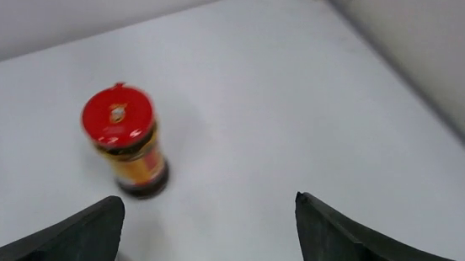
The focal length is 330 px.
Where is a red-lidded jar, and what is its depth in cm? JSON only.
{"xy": [122, 152], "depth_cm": 30.3}
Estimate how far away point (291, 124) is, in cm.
45.7
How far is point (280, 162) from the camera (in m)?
0.427
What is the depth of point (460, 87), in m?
0.445
